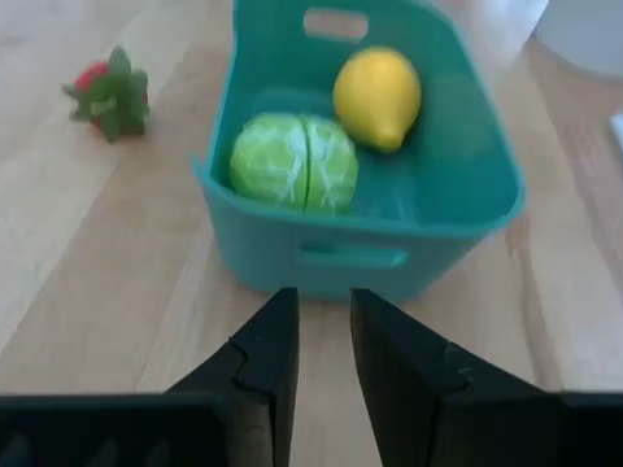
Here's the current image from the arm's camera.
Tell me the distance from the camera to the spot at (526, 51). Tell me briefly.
Estimated at 34 cm.
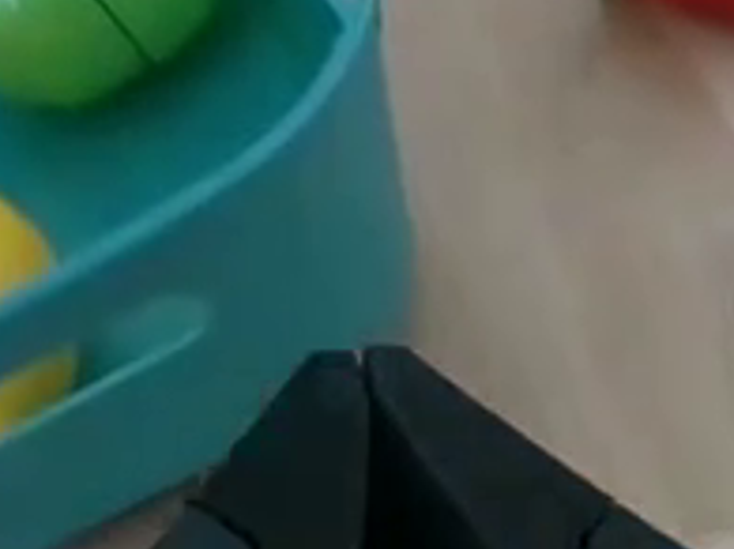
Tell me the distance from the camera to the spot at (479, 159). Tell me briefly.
Estimated at 19 cm.
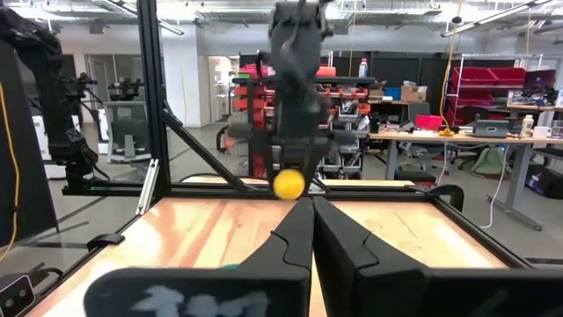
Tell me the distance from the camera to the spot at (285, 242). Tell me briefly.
Estimated at 7 cm.
